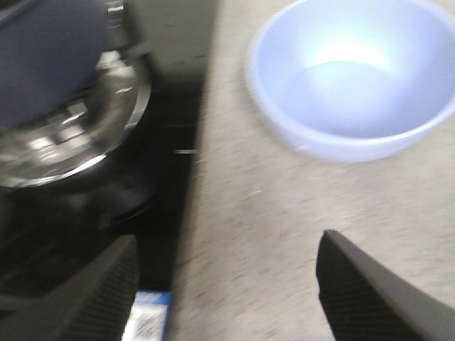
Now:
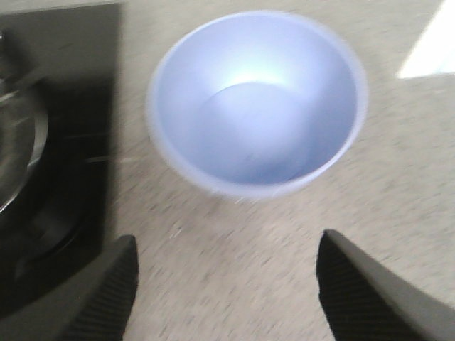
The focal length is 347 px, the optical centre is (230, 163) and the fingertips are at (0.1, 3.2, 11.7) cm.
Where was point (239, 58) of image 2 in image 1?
[336, 34]
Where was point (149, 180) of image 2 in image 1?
[236, 143]
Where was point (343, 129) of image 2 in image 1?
[443, 97]
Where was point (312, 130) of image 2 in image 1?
[407, 104]
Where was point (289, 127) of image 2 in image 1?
[382, 103]
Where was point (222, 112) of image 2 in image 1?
[312, 86]
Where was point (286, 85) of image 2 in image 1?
[381, 63]
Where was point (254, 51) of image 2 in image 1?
[352, 27]
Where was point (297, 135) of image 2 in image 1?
[390, 110]
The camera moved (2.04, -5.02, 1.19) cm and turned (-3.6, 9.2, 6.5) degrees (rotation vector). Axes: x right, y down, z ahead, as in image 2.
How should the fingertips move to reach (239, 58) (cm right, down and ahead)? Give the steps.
In image 1: (336, 34)
Lens distortion: small
Corrected for the turn = (336, 34) rotated by (3.6, -9.2, -6.5) degrees = (263, 5)
Parallax in y = 5 - 58 = -53 px
Pixels from centre = 5 - 163 = -158 px
Depth = (focal length * move down - pixels from centre * move ahead) / parallax = (347 * (-5.02) - (-158) * 1.19) / (-53) = (-1741.94 - (-188.02)) / (-53) = -1553.92 / (-53) = 29.3 cm
Right of the camera = (x - centre x) * depth / focal length = (239 - 230) * 29.3 / 347 = 0.8 cm
Down from the camera = (y - centre y) * depth / focal length = (58 - 163) * 29.3 / 347 = -8.9 cm
Offset = (right, down, depth) - fingertips = (0.8, -8.9, 29.3) - (0.1, 3.2, 11.7) = (0.7, -12.1, 17.6) cm
Would the fingertips close on that exact spot? no
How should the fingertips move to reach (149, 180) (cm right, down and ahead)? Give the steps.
In image 1: (236, 143)
Lens distortion: small
Corrected for the turn = (236, 143) rotated by (3.6, -9.2, -6.5) degrees = (176, 123)
Parallax in y = 123 - 180 = -57 px
Pixels from centre = 123 - 163 = -40 px
Depth = (focal length * move down - pixels from centre * move ahead) / parallax = (347 * (-5.02) - (-40) * 1.19) / (-57) = (-1741.94 - (-47.6)) / (-57) = -1694.34 / (-57) = 29.7 cm
Right of the camera = (x - centre x) * depth / focal length = (149 - 230) * 29.7 / 347 = -6.9 cm
Down from the camera = (y - centre y) * depth / focal length = (180 - 163) * 29.7 / 347 = 1.5 cm
Offset = (right, down, depth) - fingertips = (-6.9, 1.5, 29.7) - (0.1, 3.2, 11.7) = (-7.0, -1.7, 18.0) cm
Would the fingertips close on that exact spot? no
